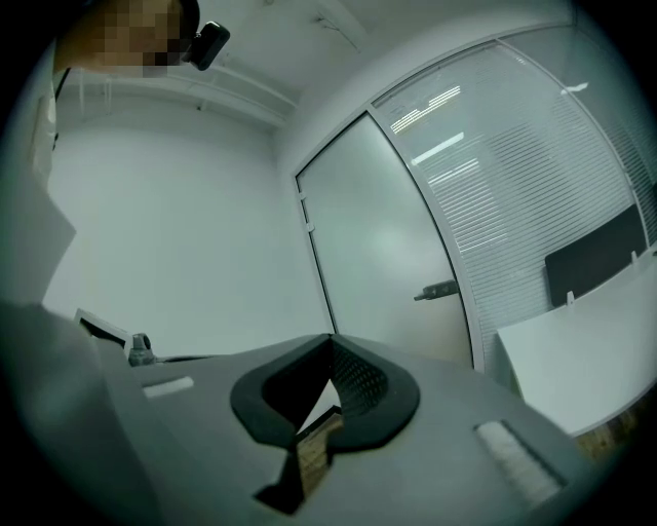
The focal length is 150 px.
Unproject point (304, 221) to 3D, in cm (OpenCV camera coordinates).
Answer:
(-22.7, -34.9, 135.6)

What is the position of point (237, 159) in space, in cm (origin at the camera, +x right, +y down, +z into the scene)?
(-99.1, -108.4, 135.7)

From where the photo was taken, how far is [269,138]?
1791 millimetres

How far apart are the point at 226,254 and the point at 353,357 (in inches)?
50.20

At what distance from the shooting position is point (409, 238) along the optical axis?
797 millimetres

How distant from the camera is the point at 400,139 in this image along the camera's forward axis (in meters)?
0.744

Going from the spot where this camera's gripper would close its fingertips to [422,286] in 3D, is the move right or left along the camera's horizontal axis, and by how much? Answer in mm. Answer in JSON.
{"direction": "right", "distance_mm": 503}

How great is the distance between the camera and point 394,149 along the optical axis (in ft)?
2.641

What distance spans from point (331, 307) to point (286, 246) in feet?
2.382

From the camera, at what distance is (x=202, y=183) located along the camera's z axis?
1.045 metres

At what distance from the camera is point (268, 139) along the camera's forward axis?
1.770 m

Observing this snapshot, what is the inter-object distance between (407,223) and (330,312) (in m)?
0.841

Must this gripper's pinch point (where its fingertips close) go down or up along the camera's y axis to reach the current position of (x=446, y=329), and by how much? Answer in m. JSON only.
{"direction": "down", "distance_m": 0.308}

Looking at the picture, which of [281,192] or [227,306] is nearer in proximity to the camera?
[227,306]

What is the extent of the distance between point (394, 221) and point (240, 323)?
4.006 ft

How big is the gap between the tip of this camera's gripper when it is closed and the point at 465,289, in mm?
822

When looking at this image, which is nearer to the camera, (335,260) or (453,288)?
(453,288)

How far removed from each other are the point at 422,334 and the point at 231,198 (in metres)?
1.767

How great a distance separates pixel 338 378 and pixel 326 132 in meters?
1.636

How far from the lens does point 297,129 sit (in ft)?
4.753

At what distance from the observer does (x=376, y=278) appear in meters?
0.936

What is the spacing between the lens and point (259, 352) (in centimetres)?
7.5

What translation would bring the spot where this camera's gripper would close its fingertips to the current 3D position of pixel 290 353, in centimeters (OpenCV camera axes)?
(-1.5, -0.2, -3.1)

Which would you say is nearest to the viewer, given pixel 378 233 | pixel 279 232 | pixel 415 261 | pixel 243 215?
pixel 415 261

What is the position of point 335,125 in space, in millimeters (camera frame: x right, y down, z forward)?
(47, -1164, 1097)

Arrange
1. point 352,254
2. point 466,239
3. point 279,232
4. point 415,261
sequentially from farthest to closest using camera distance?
point 279,232
point 352,254
point 415,261
point 466,239

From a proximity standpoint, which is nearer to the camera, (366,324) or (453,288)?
(453,288)
